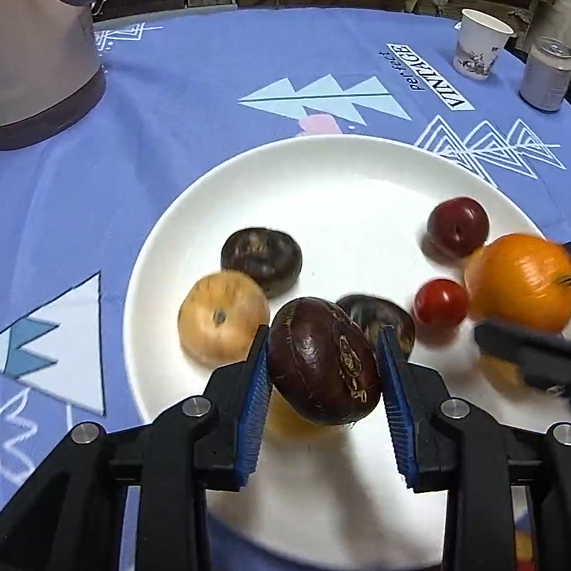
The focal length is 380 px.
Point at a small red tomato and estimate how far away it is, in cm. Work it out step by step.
Position in the image: (441, 303)
Endpoints: (423, 327), (457, 283)
Size in the image = sqrt((457 - 423)^2 + (327 - 283)^2) = 56 px
Actual size: about 3.0 cm
Depth = focal length * actual size / size in the image = 380 * 3.0 / 56 = 20.4 cm
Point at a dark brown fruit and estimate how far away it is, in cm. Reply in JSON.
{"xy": [324, 371], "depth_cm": 9.6}
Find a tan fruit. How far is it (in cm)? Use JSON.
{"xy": [223, 315], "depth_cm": 16.3}
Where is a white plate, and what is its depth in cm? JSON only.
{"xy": [344, 173], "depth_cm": 26.1}
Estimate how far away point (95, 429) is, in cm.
6.4
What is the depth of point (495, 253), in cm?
14.2
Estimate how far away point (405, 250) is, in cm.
24.0
